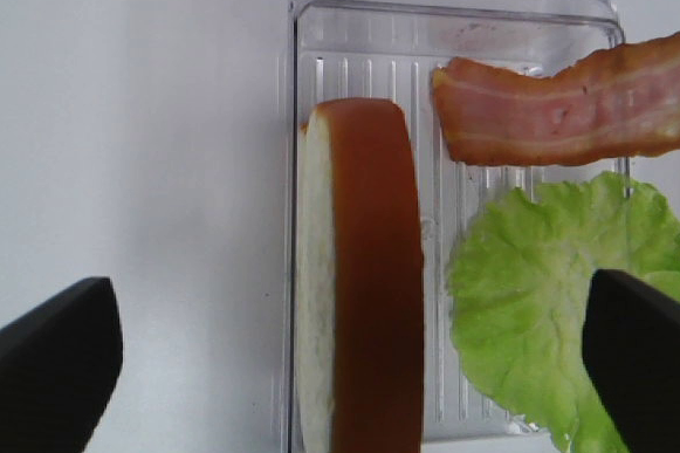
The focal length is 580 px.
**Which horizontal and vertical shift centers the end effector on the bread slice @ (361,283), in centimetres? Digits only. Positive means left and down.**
[-0.2, -0.7]

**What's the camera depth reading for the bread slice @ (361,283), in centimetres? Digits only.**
11.8

